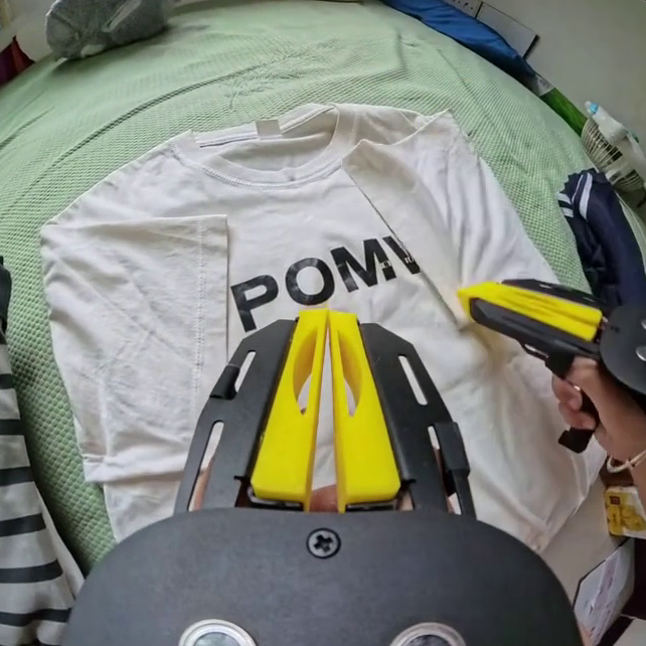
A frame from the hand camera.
| point (148, 322) depth | 10.3 inches |
| camera range to point (409, 305) | 11.7 inches |
| point (529, 441) depth estimate | 10.4 inches |
